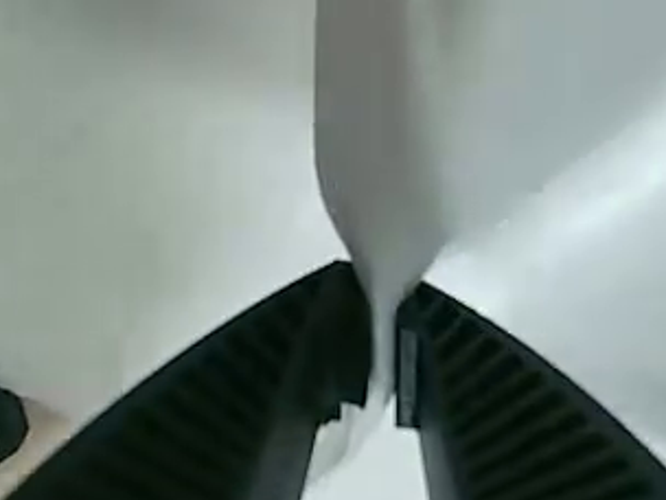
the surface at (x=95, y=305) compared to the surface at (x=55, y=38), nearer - The surface at (x=55, y=38)
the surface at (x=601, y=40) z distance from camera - 0.178m
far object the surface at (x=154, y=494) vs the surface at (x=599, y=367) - The surface at (x=599, y=367)
